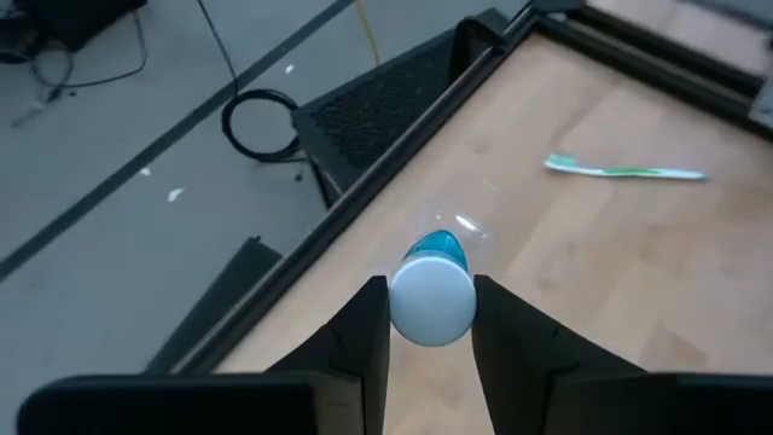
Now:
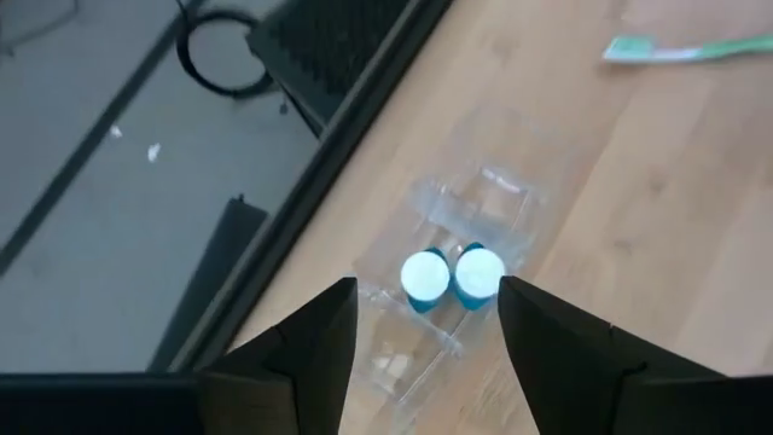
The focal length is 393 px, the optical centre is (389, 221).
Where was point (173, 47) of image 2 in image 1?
[218, 112]
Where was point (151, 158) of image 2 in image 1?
[171, 200]
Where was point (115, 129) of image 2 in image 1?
[144, 170]
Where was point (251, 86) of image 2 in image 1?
[276, 154]
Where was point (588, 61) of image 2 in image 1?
[534, 165]
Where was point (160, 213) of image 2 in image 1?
[166, 249]
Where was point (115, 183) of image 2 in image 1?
[132, 215]
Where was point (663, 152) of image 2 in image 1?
[578, 229]
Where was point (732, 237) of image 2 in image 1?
[617, 288]
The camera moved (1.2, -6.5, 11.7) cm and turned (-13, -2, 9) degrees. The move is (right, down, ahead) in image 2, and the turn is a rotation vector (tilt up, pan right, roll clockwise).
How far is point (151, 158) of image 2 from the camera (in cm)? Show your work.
In image 1: (171, 200)
Lens distortion: small
With the camera's turn undone = (171, 200) rotated by (13, 2, -9) degrees = (175, 144)
Shift in x = 175 - 151 = 24 px
Pixels from centre = 175 - 389 = -214 px
Depth = (focal length * move right - pixels from centre * move ahead) / shift = (393 * 1.2 - (-214) * 11.7) / 24 = (471.6 - (-2503.8)) / 24 = 2975.4 / 24 = 124.0 cm
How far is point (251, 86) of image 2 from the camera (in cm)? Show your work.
In image 1: (276, 154)
Lens distortion: small
With the camera's turn undone = (276, 154) rotated by (13, 2, -9) degrees = (267, 78)
Shift in x = 267 - 251 = 16 px
Pixels from centre = 267 - 389 = -122 px
Depth = (focal length * move right - pixels from centre * move ahead) / shift = (393 * 1.2 - (-122) * 11.7) / 16 = (471.6 - (-1427.4)) / 16 = 1899 / 16 = 118.7 cm
